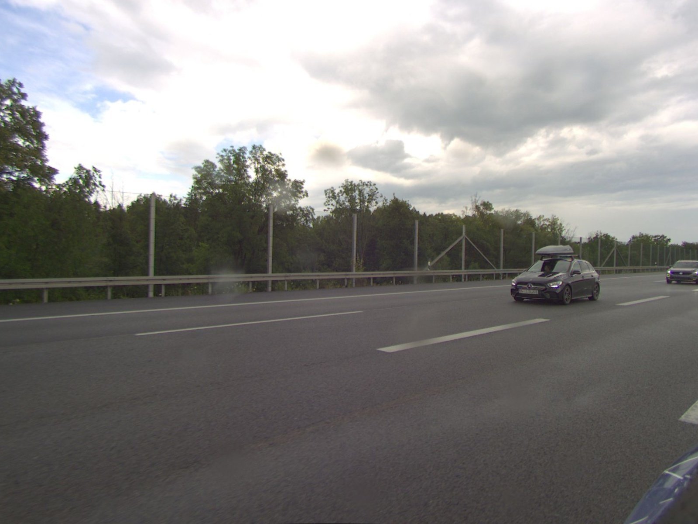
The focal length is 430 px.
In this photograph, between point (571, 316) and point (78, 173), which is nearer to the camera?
point (571, 316)

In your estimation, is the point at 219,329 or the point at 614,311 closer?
the point at 219,329

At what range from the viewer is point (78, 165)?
32432 mm

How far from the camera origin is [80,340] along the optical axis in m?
7.33

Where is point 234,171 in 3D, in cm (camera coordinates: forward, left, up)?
(4158, 1114, 845)

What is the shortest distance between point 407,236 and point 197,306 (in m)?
51.2

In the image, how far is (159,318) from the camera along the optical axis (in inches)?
395

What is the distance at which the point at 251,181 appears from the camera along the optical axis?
163 ft

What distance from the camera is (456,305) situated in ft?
44.3

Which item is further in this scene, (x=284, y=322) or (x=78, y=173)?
(x=78, y=173)

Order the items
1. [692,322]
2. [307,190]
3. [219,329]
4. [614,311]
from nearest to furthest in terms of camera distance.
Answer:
[219,329] → [692,322] → [614,311] → [307,190]

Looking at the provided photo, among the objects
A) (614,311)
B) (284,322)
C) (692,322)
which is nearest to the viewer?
(284,322)

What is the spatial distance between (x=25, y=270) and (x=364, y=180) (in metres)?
59.2

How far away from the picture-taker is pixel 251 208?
40.3 meters

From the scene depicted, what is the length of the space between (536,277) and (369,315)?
7.21 meters

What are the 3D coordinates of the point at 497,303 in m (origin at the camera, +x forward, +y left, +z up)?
(14.53, -4.87, -1.30)

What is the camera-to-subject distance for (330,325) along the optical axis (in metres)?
9.28

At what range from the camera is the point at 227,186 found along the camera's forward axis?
40073 millimetres

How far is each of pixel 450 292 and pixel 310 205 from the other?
30.8 metres

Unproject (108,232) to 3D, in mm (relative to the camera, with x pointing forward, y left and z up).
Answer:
(40368, 23024, 2714)

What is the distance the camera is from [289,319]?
33.1 feet

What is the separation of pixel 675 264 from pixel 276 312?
31460 millimetres

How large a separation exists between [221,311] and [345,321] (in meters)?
3.65
